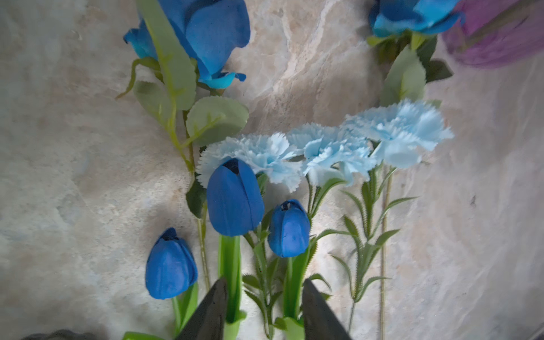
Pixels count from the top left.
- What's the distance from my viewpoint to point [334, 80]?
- 172 mm.
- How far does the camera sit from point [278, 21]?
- 152 mm.
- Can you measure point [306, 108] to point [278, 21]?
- 67 mm.
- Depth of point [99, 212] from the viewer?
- 134 mm.
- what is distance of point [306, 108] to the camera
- 168 mm.
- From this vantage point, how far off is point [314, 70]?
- 166 mm.
